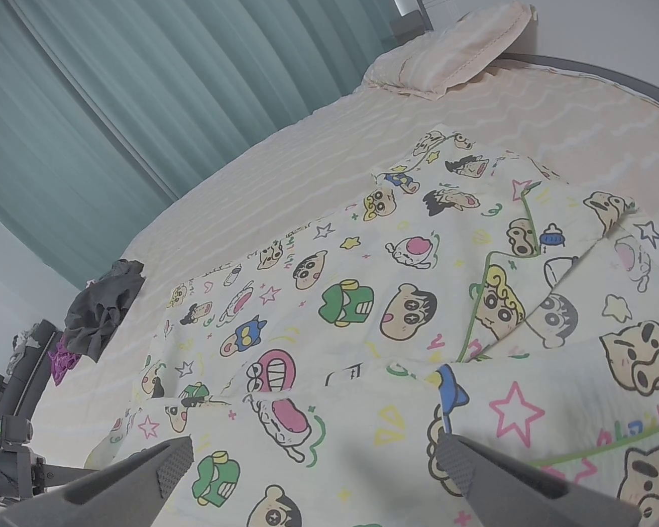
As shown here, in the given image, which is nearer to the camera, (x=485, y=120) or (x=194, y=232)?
(x=485, y=120)

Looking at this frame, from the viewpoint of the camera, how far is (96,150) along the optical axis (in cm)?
126.7

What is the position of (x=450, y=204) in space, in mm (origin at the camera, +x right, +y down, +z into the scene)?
(117, -59, 244)

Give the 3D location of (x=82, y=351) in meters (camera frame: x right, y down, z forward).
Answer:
(-0.601, 0.187, 0.443)

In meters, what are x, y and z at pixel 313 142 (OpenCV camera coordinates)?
(-0.039, -0.334, 0.702)

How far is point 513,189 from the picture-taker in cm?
20.9

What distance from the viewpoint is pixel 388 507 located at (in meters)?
0.094

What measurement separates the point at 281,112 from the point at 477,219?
4.908ft

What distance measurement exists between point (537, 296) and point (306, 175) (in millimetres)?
461

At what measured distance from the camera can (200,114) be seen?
1.328 m

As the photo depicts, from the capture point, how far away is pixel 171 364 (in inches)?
10.32

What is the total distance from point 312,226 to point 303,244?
0.111 feet

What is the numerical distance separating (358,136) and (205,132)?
124.8 cm

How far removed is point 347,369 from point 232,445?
10.9cm

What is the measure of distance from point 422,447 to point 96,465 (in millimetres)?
367

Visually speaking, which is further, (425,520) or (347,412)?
(347,412)

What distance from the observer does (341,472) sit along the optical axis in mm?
117

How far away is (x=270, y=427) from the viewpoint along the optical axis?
6.12 inches

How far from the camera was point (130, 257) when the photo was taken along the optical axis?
1.002 m

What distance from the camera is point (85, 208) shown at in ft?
4.739

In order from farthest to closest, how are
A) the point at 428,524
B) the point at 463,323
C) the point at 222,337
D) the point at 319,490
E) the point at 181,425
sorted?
the point at 222,337, the point at 181,425, the point at 463,323, the point at 319,490, the point at 428,524

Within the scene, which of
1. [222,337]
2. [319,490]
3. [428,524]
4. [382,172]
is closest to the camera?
[428,524]

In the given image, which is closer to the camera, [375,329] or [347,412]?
[347,412]
